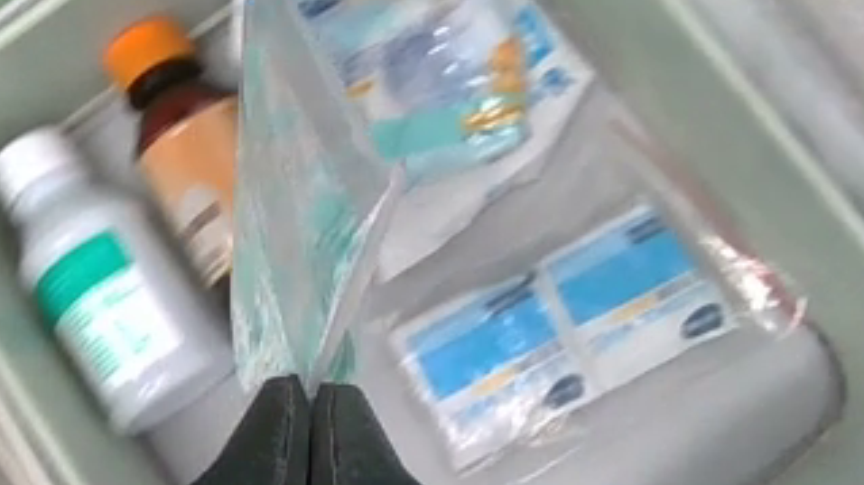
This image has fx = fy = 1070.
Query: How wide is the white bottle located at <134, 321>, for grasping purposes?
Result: 0.043 meters.
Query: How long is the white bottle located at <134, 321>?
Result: 0.102 meters.
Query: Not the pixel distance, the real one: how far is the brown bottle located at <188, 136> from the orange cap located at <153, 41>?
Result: 0.039 meters.
